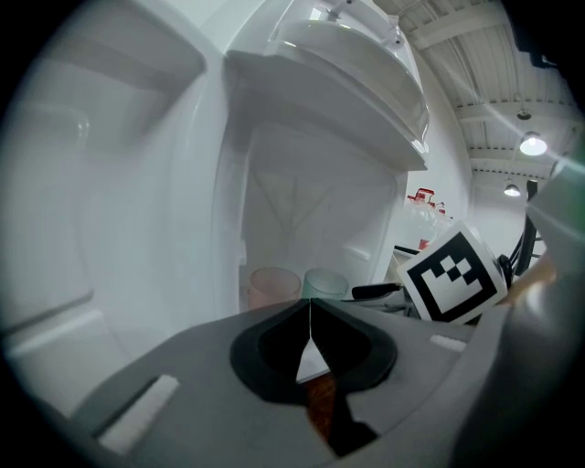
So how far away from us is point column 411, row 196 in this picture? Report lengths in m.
0.743 metres
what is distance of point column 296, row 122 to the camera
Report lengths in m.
0.115 metres
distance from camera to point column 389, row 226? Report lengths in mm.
211 millimetres
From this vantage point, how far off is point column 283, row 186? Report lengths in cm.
28.4 centimetres
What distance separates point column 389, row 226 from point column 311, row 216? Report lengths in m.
0.174 metres
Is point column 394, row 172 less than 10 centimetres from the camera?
nope
